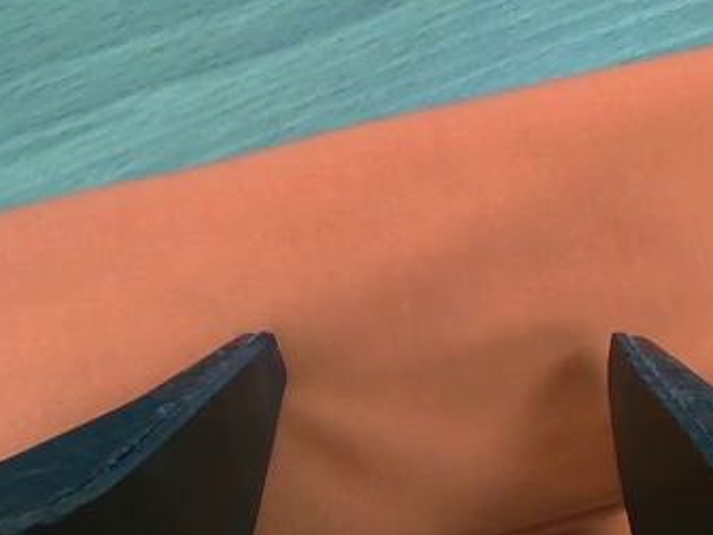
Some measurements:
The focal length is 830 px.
the point at [96, 37] distance from viewpoint = 167 mm
the point at [160, 270] to the point at [406, 260] straight line = 45 mm
the point at [442, 291] distance to camera = 154 mm
camera range to the point at [406, 260] = 155 mm
the point at [170, 92] range from camera = 165 mm
depth of the point at [353, 482] = 150 mm
